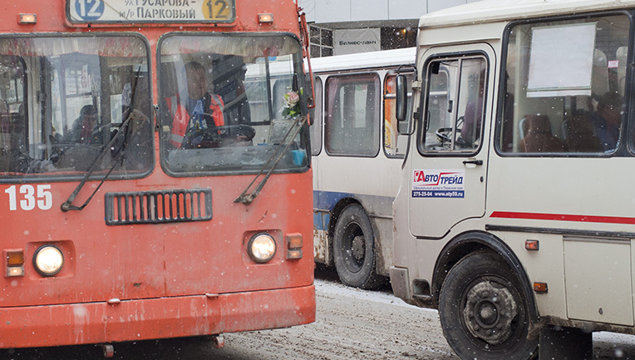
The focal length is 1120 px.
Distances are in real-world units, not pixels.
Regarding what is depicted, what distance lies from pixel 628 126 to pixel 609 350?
2693 mm

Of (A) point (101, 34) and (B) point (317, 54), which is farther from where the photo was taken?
(B) point (317, 54)

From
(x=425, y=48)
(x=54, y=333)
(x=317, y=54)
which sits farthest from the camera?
(x=317, y=54)

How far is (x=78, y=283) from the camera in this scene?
24.9 feet

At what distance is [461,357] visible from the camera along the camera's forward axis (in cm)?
881

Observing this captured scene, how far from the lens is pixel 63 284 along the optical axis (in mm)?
7563

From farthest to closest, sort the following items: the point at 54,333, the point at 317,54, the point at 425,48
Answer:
the point at 317,54, the point at 425,48, the point at 54,333

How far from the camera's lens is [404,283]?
943cm

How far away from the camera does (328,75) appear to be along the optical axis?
49.8ft

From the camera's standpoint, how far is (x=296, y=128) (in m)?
8.26

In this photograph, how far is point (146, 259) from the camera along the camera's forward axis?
778cm

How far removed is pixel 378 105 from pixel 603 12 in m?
6.41

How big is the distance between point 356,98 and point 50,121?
24.5 feet

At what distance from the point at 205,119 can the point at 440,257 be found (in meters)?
2.31

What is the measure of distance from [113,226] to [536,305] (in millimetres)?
3131

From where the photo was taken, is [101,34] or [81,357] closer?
[101,34]

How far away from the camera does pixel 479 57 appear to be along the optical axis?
8.78 metres

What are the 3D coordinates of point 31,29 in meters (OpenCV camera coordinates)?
(-1.96, -1.03, 7.62)

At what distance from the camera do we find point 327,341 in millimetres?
9943

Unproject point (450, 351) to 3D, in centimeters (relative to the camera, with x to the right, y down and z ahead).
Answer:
(113, 146, 958)

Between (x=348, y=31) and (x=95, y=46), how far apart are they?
26469 millimetres

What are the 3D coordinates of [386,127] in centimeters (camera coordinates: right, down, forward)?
(87, -66, 1407)

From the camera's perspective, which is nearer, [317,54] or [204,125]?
[204,125]
